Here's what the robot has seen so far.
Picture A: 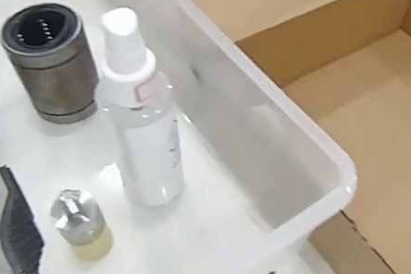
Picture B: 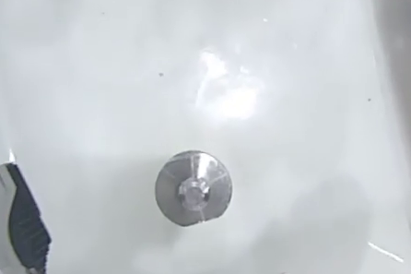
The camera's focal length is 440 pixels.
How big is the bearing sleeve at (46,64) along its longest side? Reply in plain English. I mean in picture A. I'd say 3.3 inches.
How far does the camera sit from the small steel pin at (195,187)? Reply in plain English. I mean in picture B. 5.6 inches, roughly.
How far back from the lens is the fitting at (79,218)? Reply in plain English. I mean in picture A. Its depth is about 9.4 inches.
